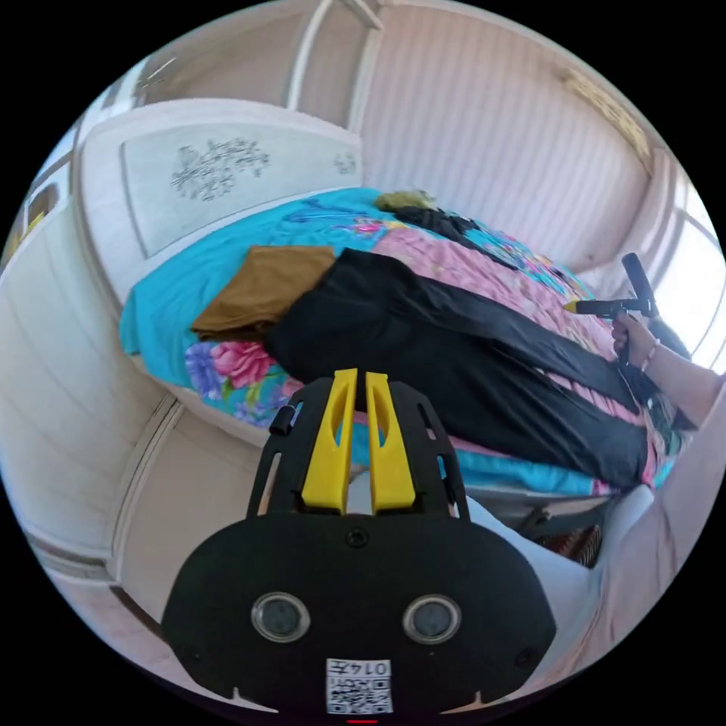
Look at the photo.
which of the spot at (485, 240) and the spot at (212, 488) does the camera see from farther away The spot at (485, 240)
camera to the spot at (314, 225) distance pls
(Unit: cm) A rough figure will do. 72 cm
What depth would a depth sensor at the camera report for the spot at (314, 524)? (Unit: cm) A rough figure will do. 5 cm
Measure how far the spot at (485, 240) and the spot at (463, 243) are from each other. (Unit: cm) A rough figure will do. 45 cm
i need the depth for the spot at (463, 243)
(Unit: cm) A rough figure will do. 90 cm
